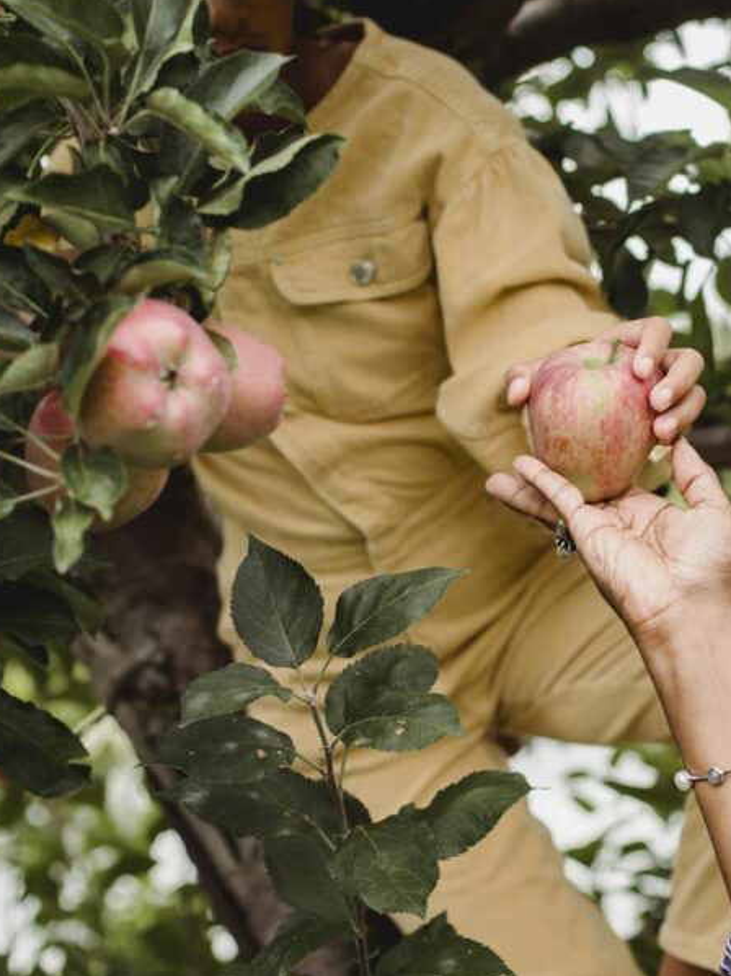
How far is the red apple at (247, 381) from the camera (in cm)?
112.0
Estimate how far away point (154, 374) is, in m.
0.946
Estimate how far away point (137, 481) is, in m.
1.005
